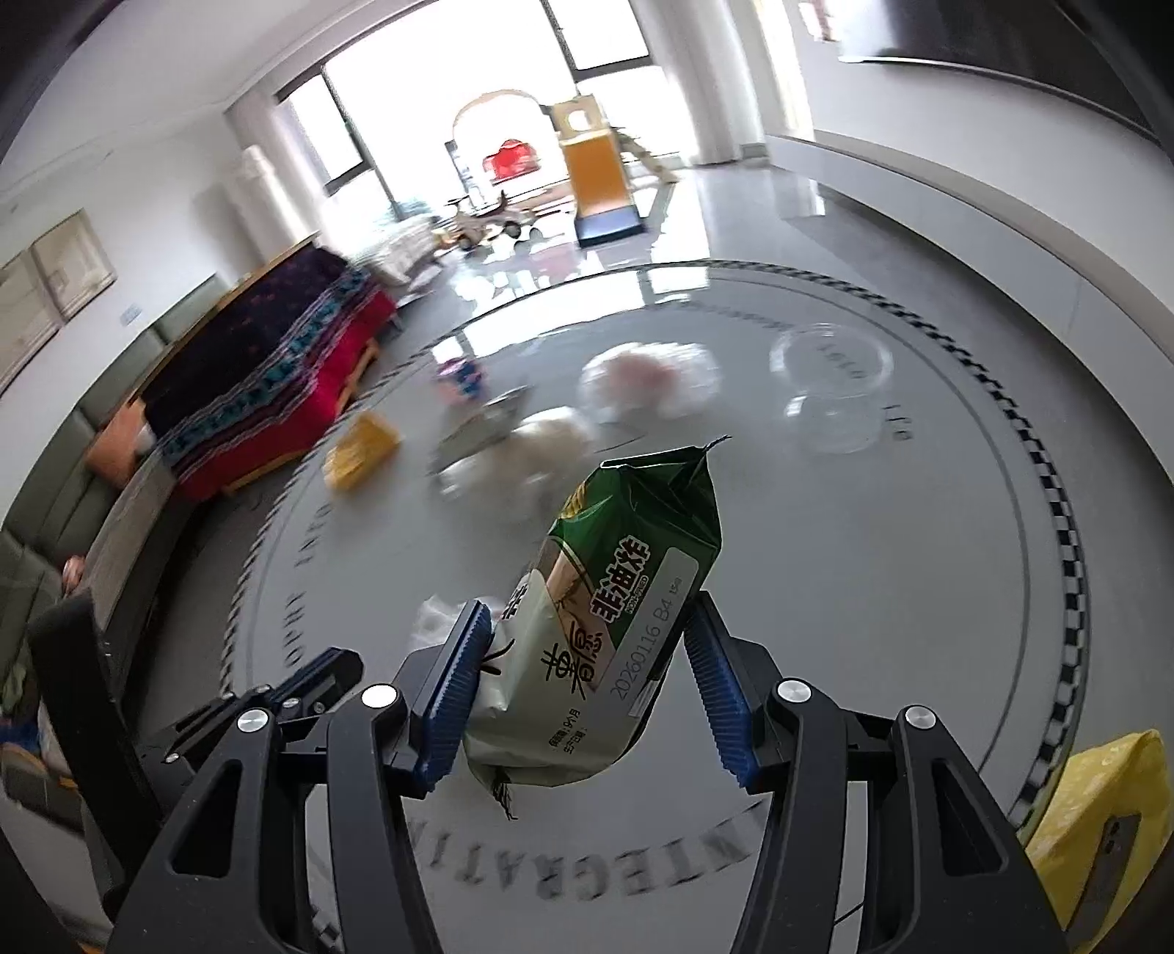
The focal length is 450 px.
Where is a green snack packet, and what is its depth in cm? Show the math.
Location: (608, 624)
Opposite edges: (521, 581), (675, 646)
Apparent size = sqrt((675 - 521)**2 + (646 - 581)**2) = 167 px
Real size ~ 4.0 cm
Depth = focal length * real size / apparent size = 450 * 4.0 / 167 = 10.8 cm
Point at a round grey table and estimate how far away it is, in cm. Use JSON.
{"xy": [916, 558], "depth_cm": 20.9}
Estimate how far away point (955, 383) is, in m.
0.271
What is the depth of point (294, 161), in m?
2.261
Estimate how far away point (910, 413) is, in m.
0.271
